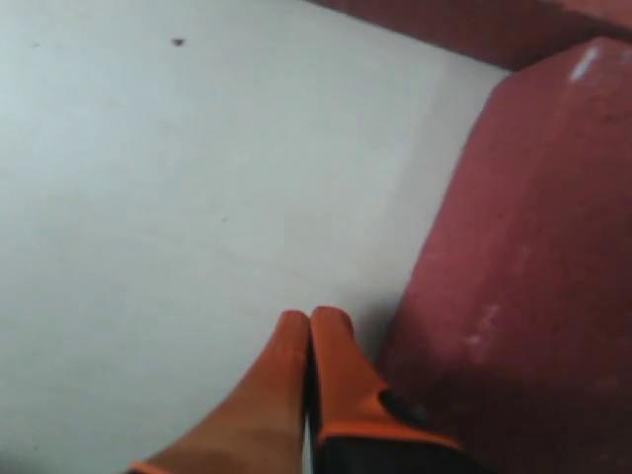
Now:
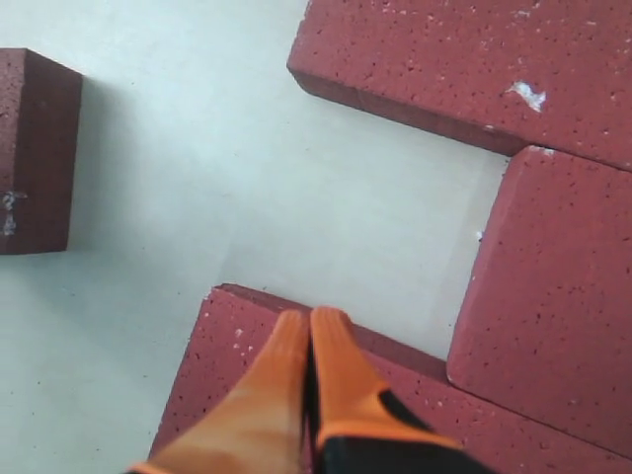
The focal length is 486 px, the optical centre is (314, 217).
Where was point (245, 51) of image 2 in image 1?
hidden
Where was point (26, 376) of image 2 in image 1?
out of view
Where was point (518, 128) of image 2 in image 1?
out of view
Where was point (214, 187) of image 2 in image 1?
out of view
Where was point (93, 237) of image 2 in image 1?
out of view
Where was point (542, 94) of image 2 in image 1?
out of view
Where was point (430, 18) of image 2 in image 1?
out of view
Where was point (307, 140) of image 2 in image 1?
out of view
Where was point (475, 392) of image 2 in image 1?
out of view
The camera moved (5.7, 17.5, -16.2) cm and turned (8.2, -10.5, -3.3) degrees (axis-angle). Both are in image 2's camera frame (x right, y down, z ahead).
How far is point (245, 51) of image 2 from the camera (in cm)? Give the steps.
In image 1: hidden, so can't triangulate
Depth ~ 30.6 cm
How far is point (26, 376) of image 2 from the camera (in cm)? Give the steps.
In image 1: out of view, so can't triangulate
Depth ~ 32.5 cm
